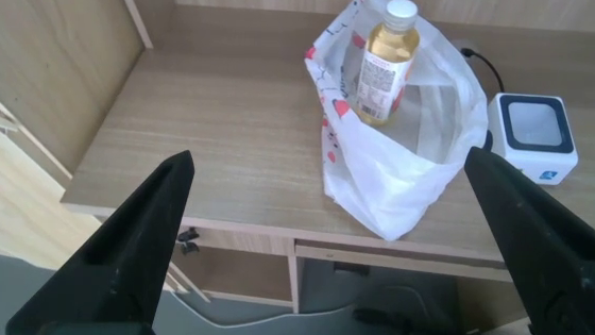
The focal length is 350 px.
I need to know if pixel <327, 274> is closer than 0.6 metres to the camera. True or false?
False

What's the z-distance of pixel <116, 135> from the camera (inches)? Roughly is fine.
About 20 inches

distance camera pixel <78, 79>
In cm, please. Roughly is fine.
About 48 centimetres

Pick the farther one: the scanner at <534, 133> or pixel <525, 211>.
The scanner at <534, 133>

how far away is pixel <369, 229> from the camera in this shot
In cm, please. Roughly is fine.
About 42 centimetres

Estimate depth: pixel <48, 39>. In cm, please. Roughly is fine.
About 43 centimetres

